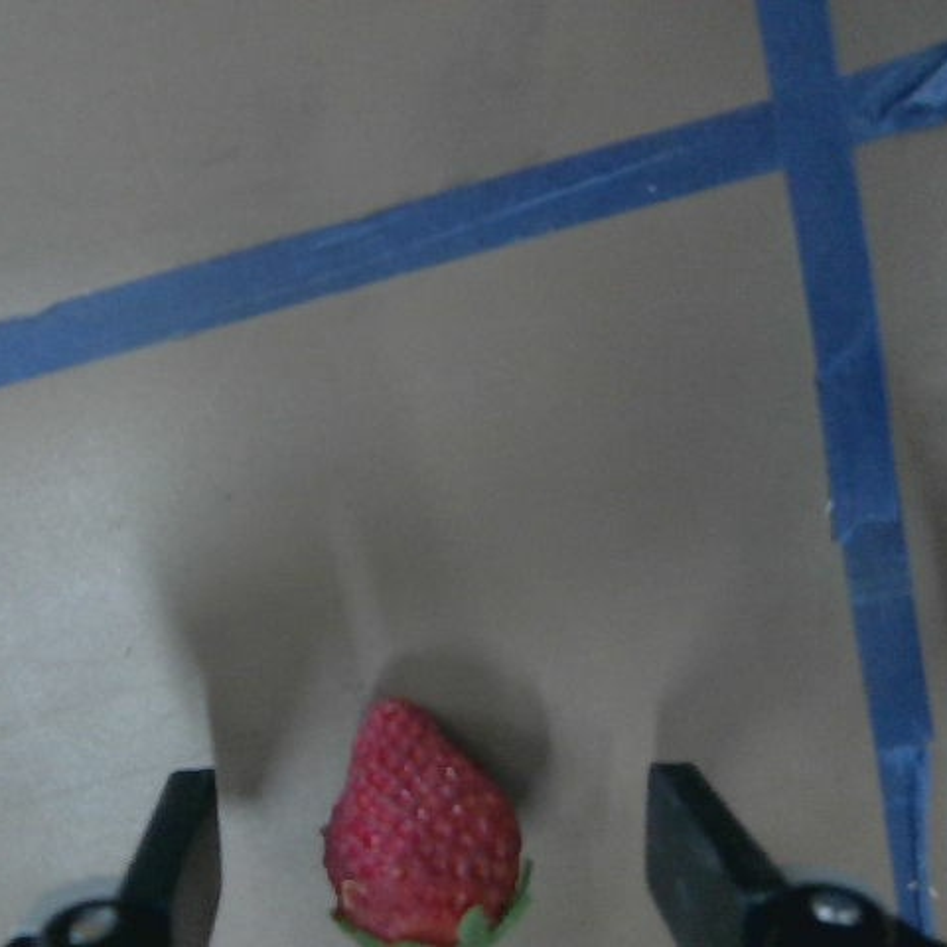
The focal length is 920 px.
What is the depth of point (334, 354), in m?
0.142
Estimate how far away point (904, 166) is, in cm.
13.5
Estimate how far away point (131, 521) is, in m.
0.148
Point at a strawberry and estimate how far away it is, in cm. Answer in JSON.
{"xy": [421, 837], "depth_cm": 13.0}
